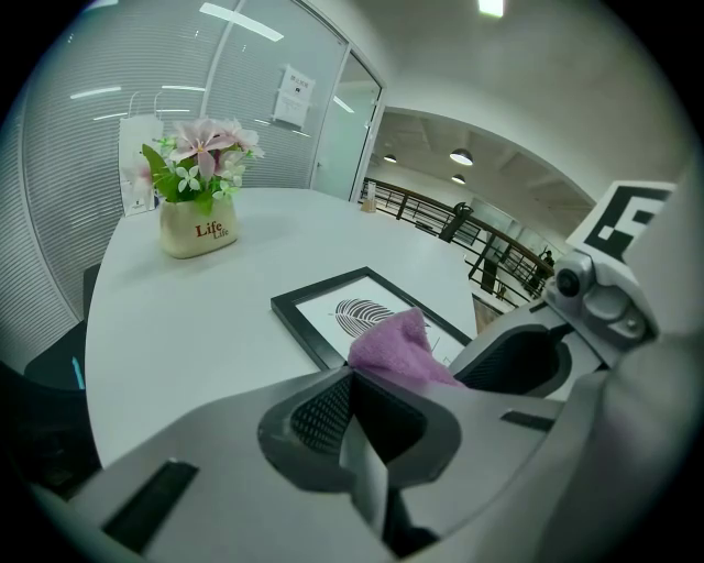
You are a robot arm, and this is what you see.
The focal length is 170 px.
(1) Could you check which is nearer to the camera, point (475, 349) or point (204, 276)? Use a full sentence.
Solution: Between point (475, 349) and point (204, 276), the lens is nearest to point (475, 349).
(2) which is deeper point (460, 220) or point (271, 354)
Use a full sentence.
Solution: Of point (460, 220) and point (271, 354), the one sitting further away is point (460, 220).
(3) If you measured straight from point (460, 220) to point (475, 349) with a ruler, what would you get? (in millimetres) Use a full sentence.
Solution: Measured point to point, point (460, 220) and point (475, 349) are 1898 mm apart.
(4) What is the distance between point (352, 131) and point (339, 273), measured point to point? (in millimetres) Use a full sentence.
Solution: The distance of point (352, 131) from point (339, 273) is about 2450 mm.
